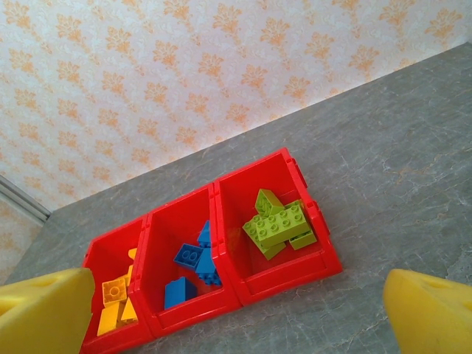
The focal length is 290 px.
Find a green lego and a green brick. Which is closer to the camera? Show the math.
Green lego: at (305, 239), depth ≈ 36.3 cm
Green brick: at (269, 206), depth ≈ 40.7 cm
Comparison: 36.3 < 40.7
Answer: green lego
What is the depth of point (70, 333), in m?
0.081
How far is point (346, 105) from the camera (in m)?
0.553
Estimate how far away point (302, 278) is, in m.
0.315
